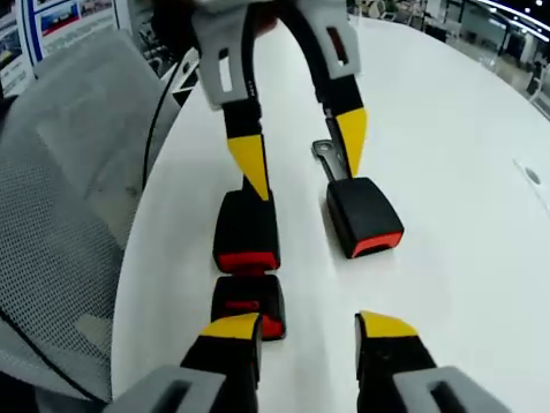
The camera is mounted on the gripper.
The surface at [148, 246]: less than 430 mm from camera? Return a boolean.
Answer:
True
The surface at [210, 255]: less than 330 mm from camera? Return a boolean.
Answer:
True
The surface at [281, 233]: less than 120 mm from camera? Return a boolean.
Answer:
False
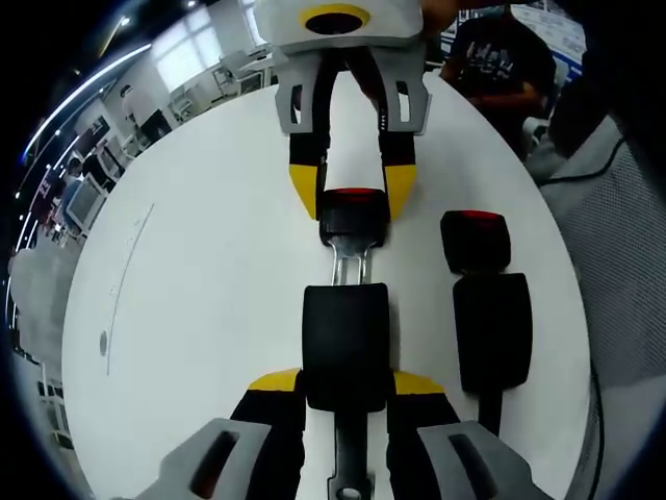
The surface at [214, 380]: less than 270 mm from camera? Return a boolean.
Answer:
True
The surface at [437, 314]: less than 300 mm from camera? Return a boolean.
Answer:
True
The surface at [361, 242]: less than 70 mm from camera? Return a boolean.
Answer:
False
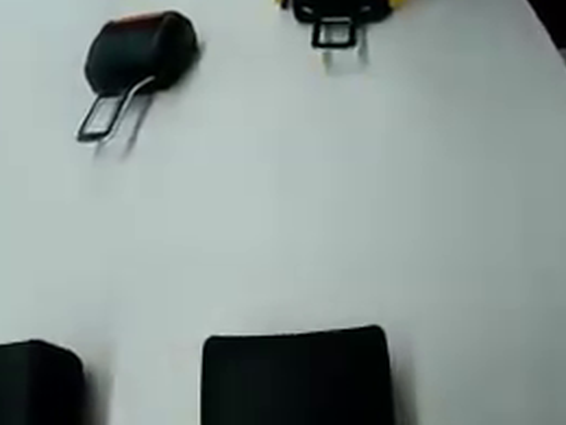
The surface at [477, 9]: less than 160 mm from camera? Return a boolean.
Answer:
False
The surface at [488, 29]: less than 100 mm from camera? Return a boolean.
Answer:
False
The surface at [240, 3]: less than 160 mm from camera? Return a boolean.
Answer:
False
